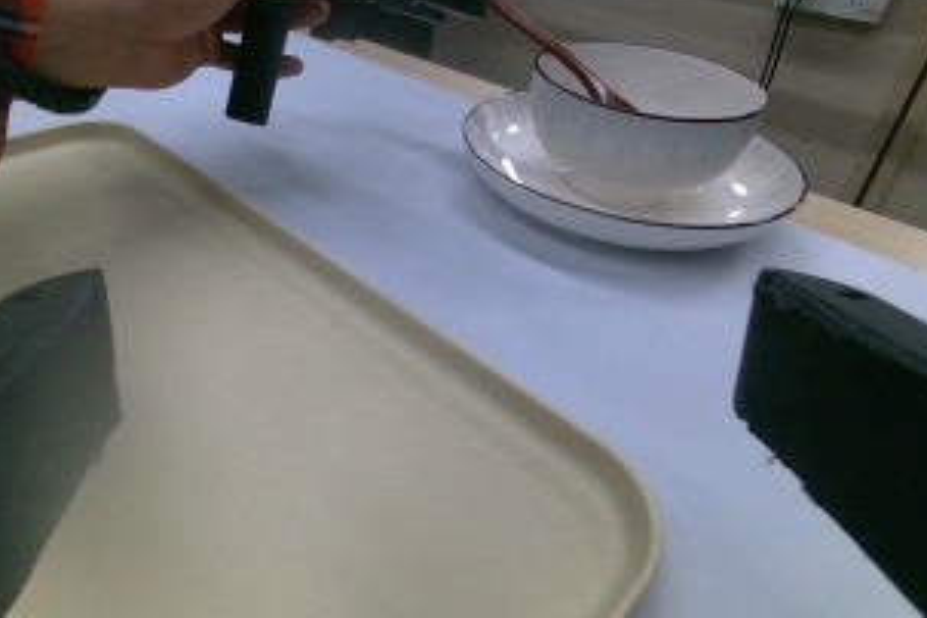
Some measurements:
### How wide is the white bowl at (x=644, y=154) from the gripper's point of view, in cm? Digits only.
10.4

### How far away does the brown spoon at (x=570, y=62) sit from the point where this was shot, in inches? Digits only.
14.6

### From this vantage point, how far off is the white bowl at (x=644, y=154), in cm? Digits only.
30.9

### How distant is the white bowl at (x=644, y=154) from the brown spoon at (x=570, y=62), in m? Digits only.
0.089

